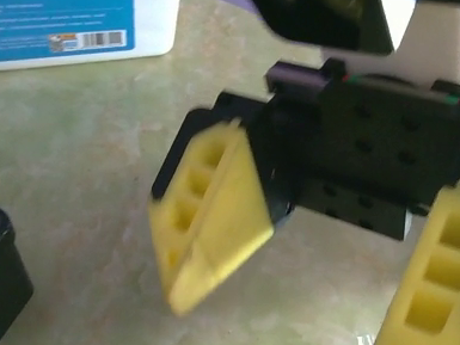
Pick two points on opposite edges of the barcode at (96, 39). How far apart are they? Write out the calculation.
Actual span ≈ 4.4 cm
Edge pixels: (79, 41), (124, 37)
Span in the image = √((124 − 79)² + (41 − 37)²) = 45 px
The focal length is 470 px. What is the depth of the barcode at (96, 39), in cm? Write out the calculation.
Distance = focal length × actual span ÷ span in the image = 470 × 4.4 ÷ 45 = 46.0 cm
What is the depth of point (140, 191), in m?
0.419
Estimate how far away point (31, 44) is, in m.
0.446
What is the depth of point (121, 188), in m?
0.415
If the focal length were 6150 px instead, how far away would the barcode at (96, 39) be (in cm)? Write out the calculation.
Distance = focal length × actual span ÷ span in the image = 6150 × 4.4 ÷ 45 = 601.3 cm
